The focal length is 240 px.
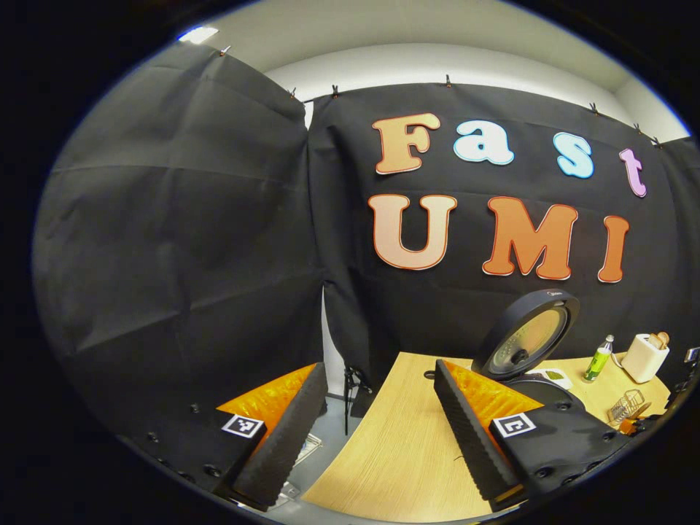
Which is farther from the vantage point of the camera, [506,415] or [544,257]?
[544,257]

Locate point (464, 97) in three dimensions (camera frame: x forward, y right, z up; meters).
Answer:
(0.658, 0.449, 0.810)

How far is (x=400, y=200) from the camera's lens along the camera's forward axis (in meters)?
0.838

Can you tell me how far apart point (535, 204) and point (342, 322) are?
1.033m

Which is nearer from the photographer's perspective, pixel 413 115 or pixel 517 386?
pixel 517 386

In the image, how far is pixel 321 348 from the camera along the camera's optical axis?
1097mm

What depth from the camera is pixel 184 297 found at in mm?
470

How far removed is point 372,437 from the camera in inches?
15.98

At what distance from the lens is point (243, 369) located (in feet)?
1.995

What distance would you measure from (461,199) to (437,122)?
0.391m

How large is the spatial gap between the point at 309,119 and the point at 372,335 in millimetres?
1318

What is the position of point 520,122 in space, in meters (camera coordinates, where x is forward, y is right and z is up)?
(0.573, 0.655, 0.656)

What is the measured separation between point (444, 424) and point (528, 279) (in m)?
0.626

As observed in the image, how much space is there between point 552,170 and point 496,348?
0.799 metres

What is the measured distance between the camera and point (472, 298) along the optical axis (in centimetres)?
77.2

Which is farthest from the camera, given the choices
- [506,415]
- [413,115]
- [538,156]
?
[413,115]

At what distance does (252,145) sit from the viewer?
666 millimetres

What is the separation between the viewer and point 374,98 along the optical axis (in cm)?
82.2

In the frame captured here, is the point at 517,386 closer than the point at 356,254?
Yes

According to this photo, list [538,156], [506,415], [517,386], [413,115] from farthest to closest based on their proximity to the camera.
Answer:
1. [413,115]
2. [538,156]
3. [517,386]
4. [506,415]

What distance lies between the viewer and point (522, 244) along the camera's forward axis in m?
0.651

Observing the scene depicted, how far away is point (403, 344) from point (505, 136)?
1.119 meters

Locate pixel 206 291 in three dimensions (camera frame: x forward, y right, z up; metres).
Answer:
(0.531, -0.384, -0.083)
